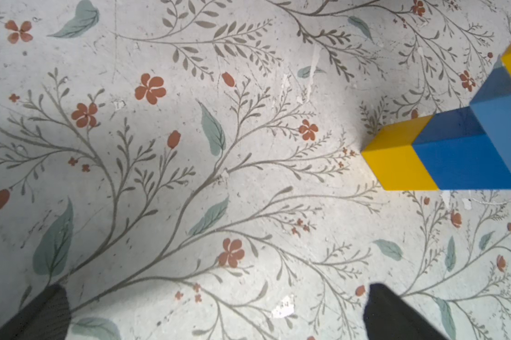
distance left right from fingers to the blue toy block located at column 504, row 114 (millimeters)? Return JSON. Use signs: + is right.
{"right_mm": 128}
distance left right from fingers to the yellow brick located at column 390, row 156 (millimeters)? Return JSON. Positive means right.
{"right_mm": 113}
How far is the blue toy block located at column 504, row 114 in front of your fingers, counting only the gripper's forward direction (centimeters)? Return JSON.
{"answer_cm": 6.2}
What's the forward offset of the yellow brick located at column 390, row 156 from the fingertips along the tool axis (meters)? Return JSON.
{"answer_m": 0.107}
